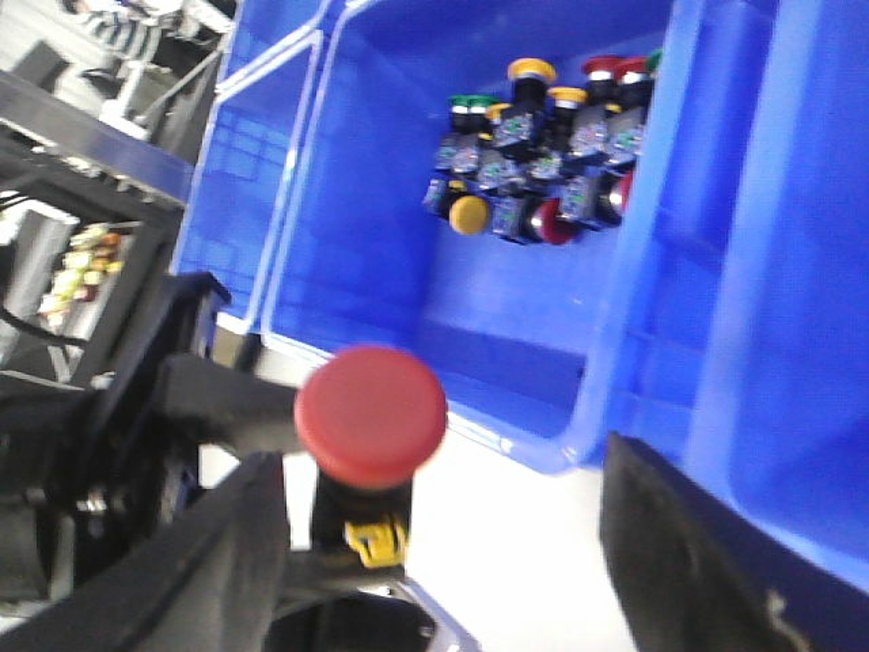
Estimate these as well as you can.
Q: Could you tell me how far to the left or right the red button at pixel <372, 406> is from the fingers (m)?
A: 0.016 left
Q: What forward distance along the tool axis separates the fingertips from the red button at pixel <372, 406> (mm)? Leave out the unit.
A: 38
